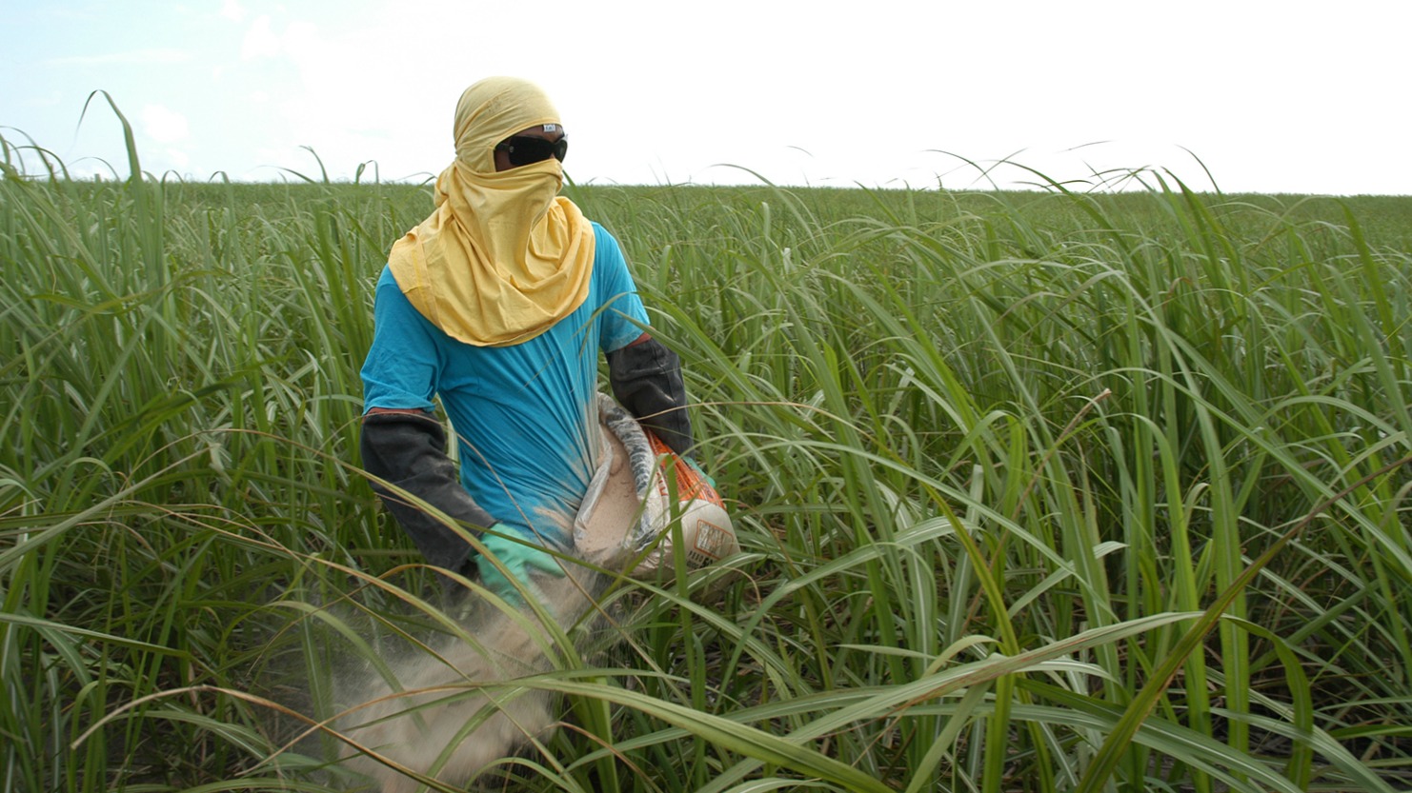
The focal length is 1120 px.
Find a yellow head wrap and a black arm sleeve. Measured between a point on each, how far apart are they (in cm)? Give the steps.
Yellow head wrap: pixel (495, 230), depth ≈ 200.3 cm
Black arm sleeve: pixel (421, 479), depth ≈ 192.3 cm
Gap in the image plane ≈ 45.2 cm
Depth gap = 200.3 - 192.3 = 8.0 cm
Distance = √(gap in the image plane² + depth gap²) = √(45.2² + 8.0²) = 45.9 cm
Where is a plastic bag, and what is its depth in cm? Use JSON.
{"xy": [648, 505], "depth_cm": 199.9}
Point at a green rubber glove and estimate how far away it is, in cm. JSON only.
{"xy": [513, 564], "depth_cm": 192.4}
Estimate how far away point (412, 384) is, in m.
1.973
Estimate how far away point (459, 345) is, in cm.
203.3
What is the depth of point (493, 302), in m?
1.997
